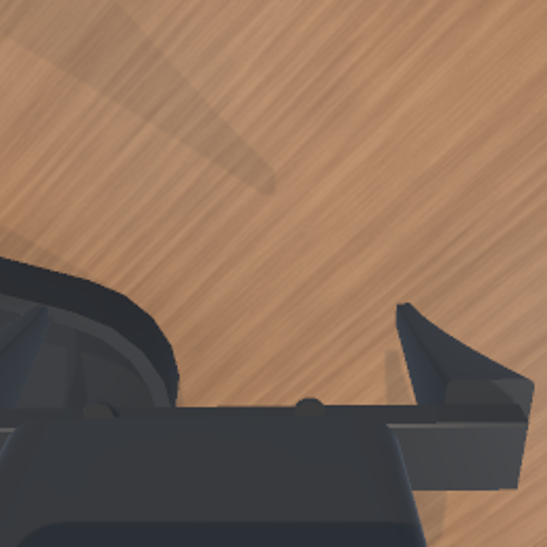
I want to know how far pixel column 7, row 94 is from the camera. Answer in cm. 15.7 cm
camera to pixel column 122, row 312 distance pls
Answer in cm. 17.3 cm
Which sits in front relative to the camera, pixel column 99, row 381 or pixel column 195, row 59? pixel column 195, row 59
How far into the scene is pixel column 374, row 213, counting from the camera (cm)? 17.3 cm
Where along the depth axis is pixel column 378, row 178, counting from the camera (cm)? 16.9 cm
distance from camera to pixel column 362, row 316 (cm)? 18.5 cm
